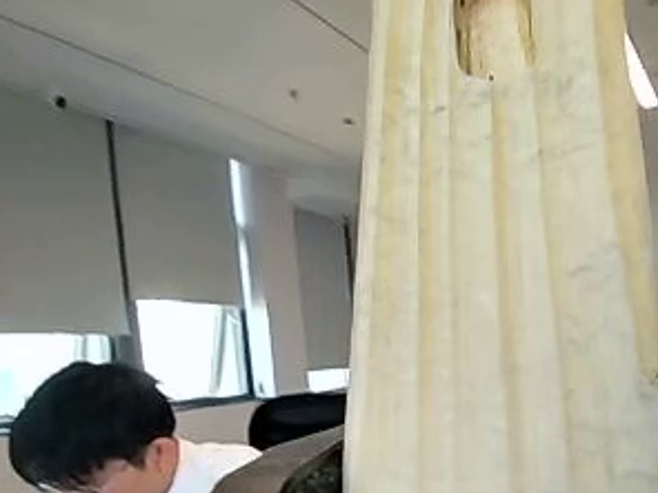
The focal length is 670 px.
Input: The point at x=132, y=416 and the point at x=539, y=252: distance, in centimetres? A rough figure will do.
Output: approximately 101 centimetres
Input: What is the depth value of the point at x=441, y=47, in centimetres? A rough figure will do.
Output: approximately 10 centimetres
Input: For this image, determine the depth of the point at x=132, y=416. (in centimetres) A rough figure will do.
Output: approximately 102 centimetres
